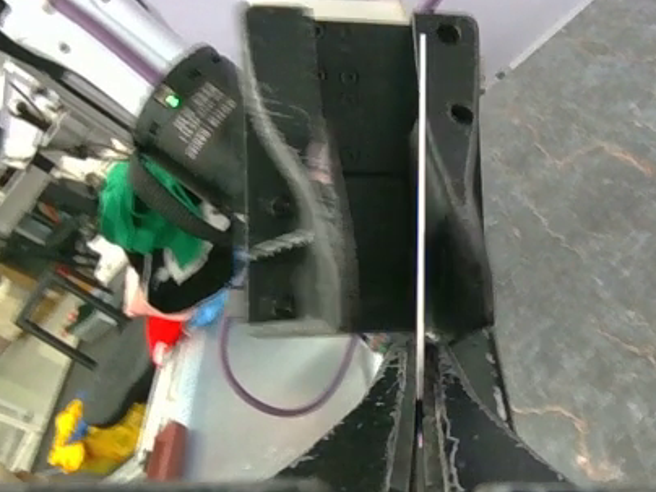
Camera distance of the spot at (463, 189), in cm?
17 cm

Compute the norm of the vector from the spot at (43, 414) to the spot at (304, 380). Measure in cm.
424 cm

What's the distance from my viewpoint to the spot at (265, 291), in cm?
20 cm

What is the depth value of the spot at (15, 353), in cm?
512 cm

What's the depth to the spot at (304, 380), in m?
0.74 m

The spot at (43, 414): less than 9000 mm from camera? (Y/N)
Y

